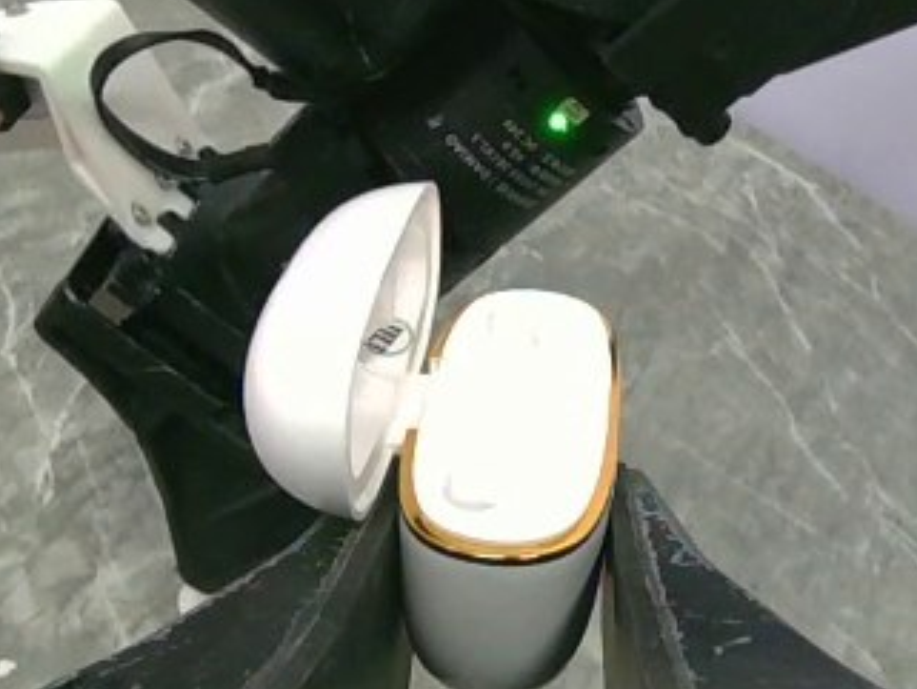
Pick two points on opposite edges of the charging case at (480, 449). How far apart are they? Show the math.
Physical size ≈ 4.9 cm
Opposite edges: (309, 238), (593, 589)
Size in pixels = √((593 − 309)² + (589 − 238)²) = 452 px
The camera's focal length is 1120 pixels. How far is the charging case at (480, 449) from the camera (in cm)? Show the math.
Distance from the camera = focal length × physical size ÷ size in pixels = 1120 × 4.9 ÷ 452 = 12.1 cm
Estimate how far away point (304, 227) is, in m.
0.27
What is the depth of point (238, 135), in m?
0.59
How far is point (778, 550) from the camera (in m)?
0.49
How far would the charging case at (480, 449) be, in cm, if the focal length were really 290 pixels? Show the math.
Distance from the camera = focal length × physical size ÷ size in pixels = 290 × 4.9 ÷ 452 = 3.1 cm
